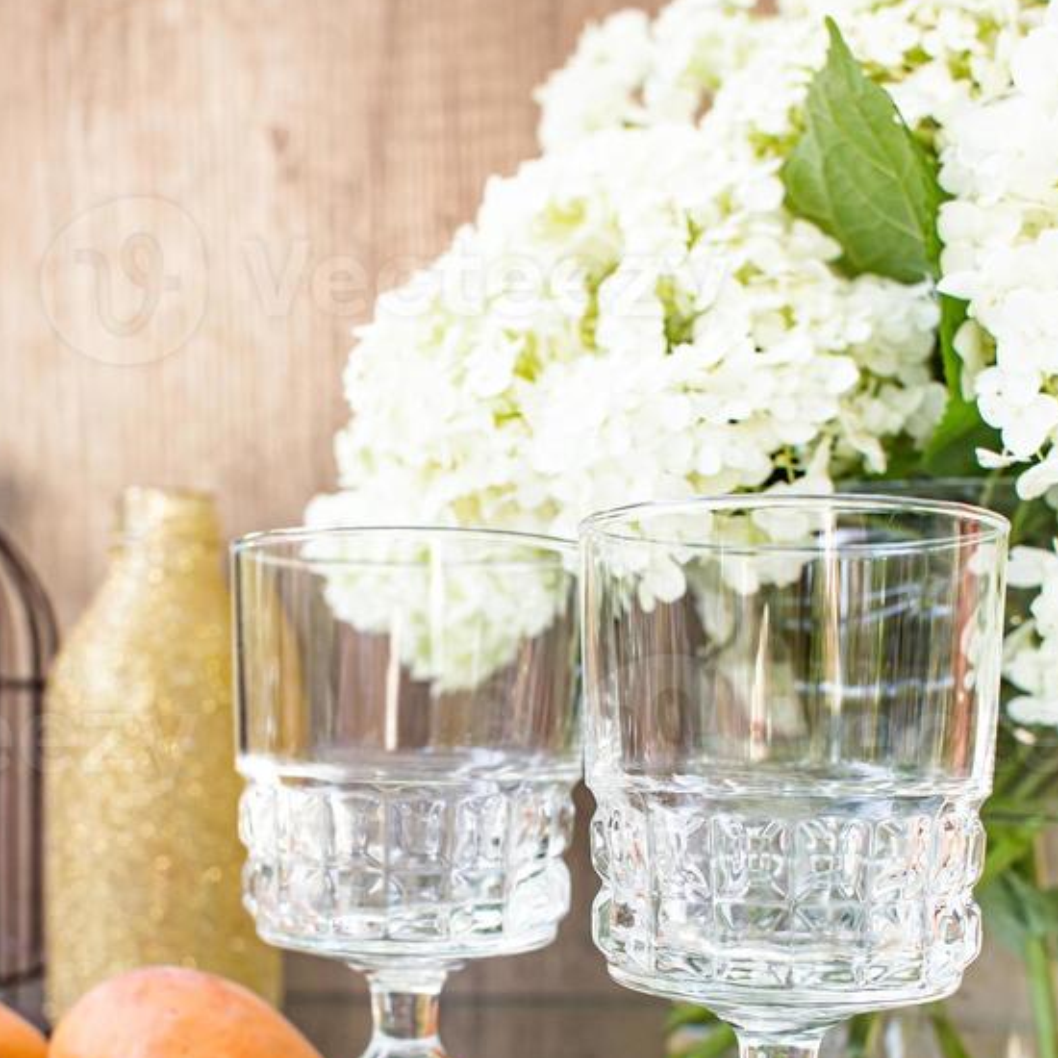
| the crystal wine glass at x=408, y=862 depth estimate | 56.8 cm |
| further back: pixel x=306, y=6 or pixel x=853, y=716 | pixel x=306, y=6 |
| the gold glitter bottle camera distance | 71.6 cm |
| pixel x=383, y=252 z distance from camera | 81.5 cm |
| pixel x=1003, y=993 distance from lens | 62.6 cm |
